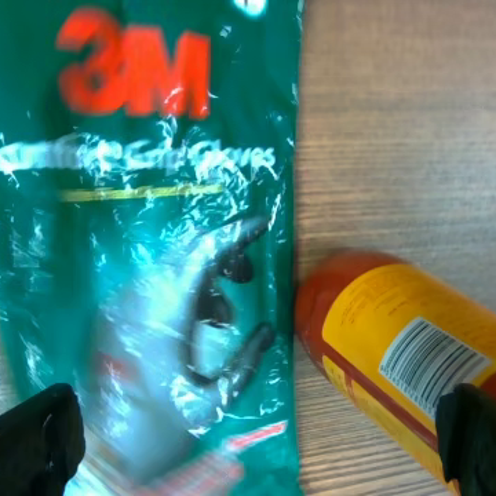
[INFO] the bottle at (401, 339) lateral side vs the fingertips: Right
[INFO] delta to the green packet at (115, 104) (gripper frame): Left by 2.3in, up by 1.8in, forward by 4.4in
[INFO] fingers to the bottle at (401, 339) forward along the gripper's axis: 1.5in
